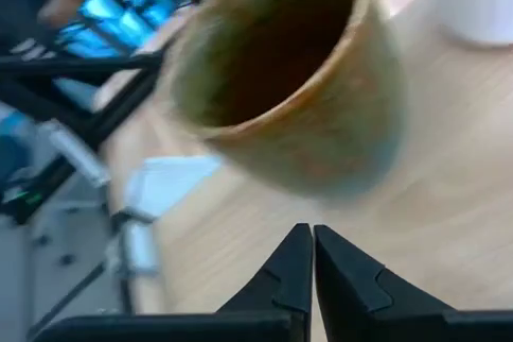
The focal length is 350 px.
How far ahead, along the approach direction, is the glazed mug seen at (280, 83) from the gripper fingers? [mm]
120 millimetres
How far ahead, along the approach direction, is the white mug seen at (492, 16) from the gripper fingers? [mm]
123 millimetres
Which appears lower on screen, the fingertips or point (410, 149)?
the fingertips
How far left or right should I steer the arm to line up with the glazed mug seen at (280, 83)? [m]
left 0.015 metres
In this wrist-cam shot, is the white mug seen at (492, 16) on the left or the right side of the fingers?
right
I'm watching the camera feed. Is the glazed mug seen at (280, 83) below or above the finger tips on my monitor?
above
